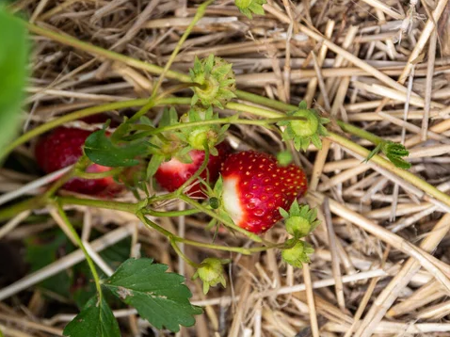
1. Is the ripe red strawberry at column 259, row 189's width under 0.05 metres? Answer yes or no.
Yes.
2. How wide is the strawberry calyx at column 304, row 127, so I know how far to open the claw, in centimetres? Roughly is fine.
2
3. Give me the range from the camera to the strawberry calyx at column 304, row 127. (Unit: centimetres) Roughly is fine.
34
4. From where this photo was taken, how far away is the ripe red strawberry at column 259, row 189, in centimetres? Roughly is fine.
38
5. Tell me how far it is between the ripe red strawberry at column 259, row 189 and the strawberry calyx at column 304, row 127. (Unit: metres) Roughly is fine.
0.05
